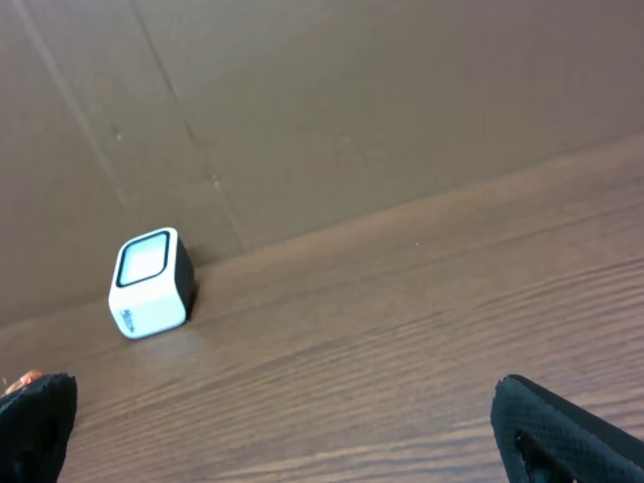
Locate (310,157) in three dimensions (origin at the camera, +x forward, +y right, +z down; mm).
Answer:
(609, -17, -117)

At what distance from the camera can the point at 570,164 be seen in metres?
0.581

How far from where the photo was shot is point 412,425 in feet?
1.010

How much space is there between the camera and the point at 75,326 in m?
0.618

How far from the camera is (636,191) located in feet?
1.583

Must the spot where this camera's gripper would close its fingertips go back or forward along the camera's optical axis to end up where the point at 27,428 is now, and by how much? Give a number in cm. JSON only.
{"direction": "back", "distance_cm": 2.0}

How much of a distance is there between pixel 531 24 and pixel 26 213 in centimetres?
75.2

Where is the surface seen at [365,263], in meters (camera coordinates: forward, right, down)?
(0.523, 0.050, 0.026)

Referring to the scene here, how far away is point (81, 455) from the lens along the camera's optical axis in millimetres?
376

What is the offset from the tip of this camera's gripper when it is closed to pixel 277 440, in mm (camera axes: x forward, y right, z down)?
(235, -26, 117)

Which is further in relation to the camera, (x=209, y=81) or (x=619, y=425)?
(x=209, y=81)

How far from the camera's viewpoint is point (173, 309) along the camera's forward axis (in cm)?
51.4

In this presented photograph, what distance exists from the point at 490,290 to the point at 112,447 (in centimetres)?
37.0

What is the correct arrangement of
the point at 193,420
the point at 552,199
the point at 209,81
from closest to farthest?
the point at 193,420 → the point at 552,199 → the point at 209,81

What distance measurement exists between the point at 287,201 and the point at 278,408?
0.340 meters

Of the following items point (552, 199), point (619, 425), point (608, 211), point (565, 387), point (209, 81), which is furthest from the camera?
point (209, 81)

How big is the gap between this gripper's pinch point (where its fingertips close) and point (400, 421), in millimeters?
247

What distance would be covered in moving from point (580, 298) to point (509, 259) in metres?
0.085

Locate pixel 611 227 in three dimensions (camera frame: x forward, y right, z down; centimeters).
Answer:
(44.0, 27.5, -1.4)

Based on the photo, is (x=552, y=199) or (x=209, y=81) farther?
(x=209, y=81)

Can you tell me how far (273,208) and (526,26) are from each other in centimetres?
39.5

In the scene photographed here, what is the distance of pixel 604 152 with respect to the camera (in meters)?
0.582

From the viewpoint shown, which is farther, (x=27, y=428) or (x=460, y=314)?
(x=460, y=314)

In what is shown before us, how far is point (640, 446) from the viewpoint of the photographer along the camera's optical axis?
68 millimetres

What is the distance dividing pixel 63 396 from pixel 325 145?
0.544 m

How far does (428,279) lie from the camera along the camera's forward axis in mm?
456

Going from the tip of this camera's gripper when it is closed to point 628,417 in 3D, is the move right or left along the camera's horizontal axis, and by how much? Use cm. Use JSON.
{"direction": "right", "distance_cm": 18.9}
